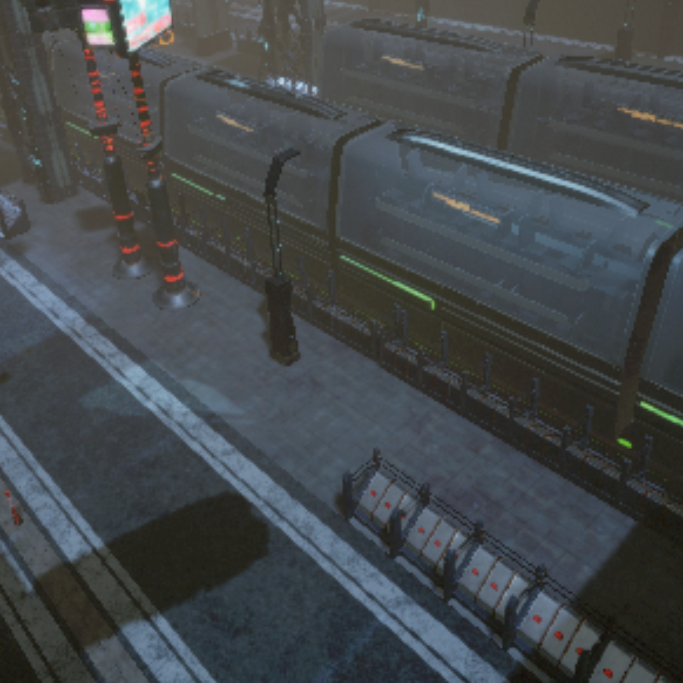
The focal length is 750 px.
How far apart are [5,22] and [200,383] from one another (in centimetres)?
1488

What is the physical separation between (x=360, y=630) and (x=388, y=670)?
802 mm

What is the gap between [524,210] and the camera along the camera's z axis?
18467 millimetres

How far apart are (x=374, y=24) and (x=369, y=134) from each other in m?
8.61

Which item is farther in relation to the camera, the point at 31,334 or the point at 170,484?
the point at 31,334

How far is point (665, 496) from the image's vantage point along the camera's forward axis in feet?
52.1

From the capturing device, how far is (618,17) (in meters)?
36.8

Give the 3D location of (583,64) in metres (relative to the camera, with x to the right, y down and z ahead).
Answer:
(6.87, -8.00, 21.62)

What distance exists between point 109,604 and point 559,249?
12155mm

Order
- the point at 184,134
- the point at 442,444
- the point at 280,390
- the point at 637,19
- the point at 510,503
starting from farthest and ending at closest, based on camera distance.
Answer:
the point at 637,19
the point at 184,134
the point at 280,390
the point at 442,444
the point at 510,503

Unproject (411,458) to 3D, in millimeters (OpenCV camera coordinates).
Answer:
(1422, 2419, 17340)

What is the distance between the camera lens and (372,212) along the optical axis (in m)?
21.2

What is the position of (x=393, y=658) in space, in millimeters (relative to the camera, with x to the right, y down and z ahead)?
(752, 5206, 13997)

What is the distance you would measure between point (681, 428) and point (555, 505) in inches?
112

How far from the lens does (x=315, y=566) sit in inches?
603

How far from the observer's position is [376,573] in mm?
15206

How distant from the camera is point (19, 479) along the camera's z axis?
16969mm

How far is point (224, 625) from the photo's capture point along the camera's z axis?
14396mm

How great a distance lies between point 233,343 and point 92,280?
5.91 m

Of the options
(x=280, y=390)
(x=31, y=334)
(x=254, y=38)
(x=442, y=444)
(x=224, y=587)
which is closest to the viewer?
(x=224, y=587)

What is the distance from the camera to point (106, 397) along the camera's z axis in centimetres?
1896

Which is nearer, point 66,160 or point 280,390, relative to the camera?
point 280,390

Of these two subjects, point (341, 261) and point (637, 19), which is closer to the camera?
point (341, 261)
